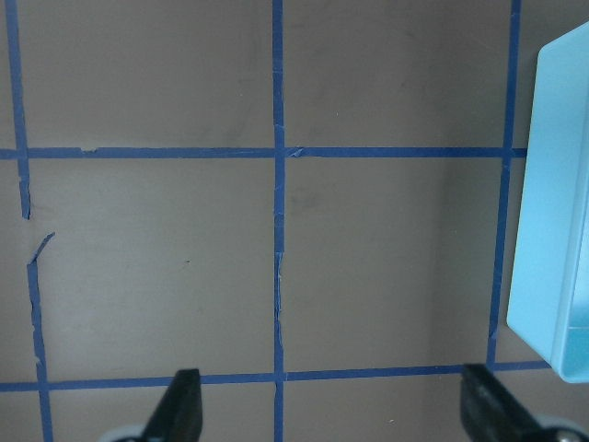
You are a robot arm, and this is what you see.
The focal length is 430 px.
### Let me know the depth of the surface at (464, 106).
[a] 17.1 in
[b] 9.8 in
[a] 17.1 in

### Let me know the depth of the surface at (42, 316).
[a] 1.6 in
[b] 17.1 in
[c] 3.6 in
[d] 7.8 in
[b] 17.1 in

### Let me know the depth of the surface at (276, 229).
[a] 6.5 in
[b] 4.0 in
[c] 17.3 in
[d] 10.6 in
[c] 17.3 in

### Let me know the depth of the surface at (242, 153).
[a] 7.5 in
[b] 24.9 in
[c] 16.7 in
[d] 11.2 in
[c] 16.7 in

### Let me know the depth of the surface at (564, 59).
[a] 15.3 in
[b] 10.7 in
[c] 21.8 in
[a] 15.3 in

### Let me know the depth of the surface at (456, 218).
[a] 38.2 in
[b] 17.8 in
[b] 17.8 in

